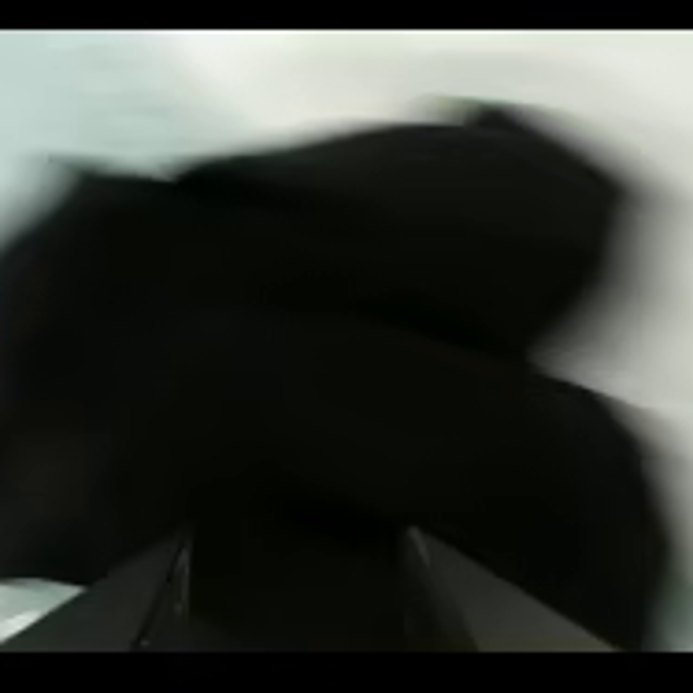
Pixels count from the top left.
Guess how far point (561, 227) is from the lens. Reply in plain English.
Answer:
Estimated at 301 mm.
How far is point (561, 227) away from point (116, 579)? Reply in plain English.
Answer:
Close to 206 mm.
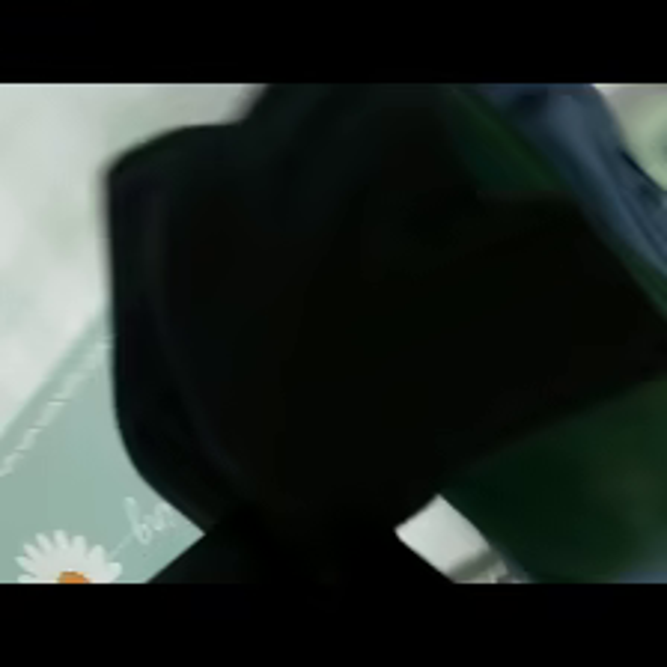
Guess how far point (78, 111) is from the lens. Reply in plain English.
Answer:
Estimated at 456 mm.
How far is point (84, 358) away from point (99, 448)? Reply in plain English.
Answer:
Close to 77 mm.
